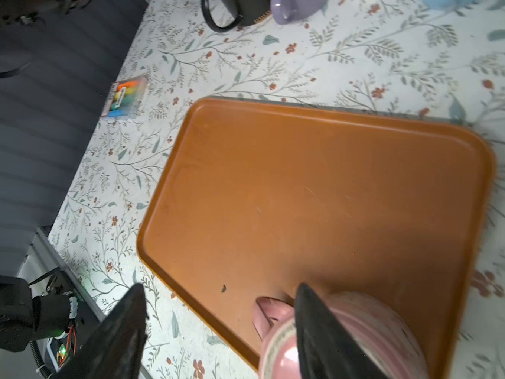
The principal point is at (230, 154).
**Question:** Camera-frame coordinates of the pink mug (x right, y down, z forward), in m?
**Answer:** [0.087, 0.090, 0.143]

